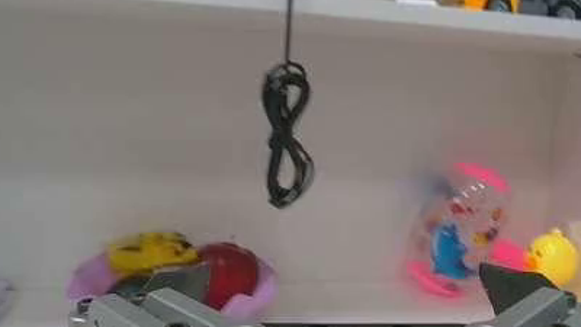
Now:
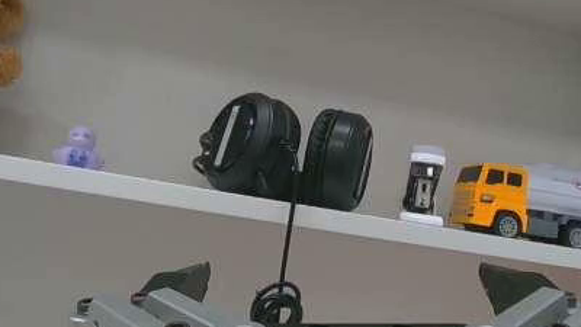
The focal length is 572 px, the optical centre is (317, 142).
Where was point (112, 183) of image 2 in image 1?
out of view
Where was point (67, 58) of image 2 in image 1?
out of view
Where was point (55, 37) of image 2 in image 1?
out of view
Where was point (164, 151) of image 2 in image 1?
out of view
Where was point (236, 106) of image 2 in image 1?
out of view
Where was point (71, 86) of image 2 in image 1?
out of view
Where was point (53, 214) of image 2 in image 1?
[48, 39]
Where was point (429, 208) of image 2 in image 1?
out of view
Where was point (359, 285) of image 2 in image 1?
[356, 85]
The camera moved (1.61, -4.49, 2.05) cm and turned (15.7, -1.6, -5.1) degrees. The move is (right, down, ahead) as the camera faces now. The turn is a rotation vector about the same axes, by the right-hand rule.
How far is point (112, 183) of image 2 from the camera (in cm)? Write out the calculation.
Match in image 1: out of view, so can't triangulate
Estimated depth ≈ 44.6 cm
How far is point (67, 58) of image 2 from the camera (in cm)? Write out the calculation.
Match in image 1: out of view, so can't triangulate
Estimated depth ≈ 68.0 cm
